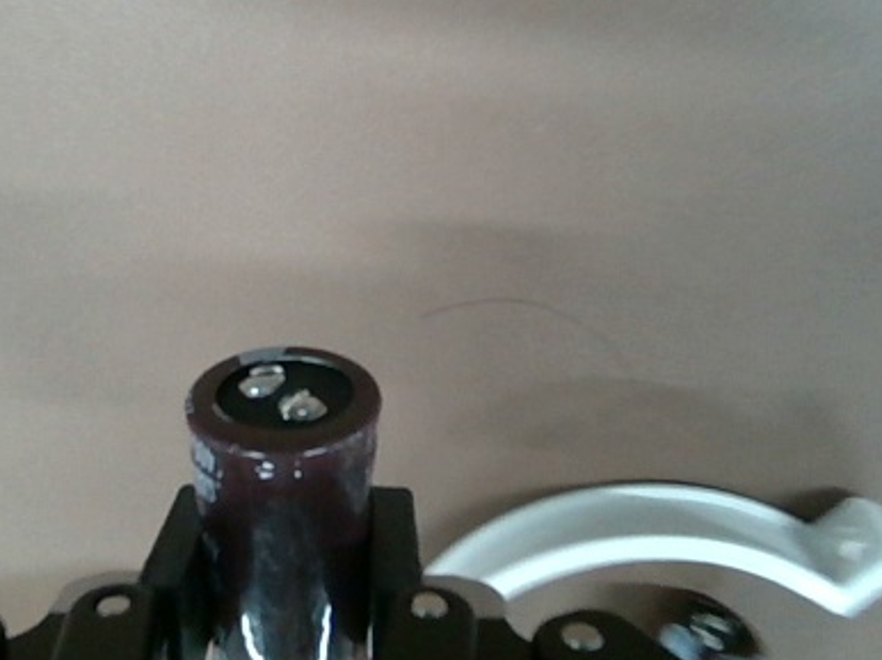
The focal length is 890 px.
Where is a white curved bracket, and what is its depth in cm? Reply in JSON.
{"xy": [672, 540], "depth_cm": 23.7}
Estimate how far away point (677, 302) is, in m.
0.241
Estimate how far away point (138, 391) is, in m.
0.257
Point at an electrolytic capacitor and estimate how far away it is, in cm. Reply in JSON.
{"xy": [277, 544], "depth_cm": 13.1}
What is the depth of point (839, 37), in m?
0.216
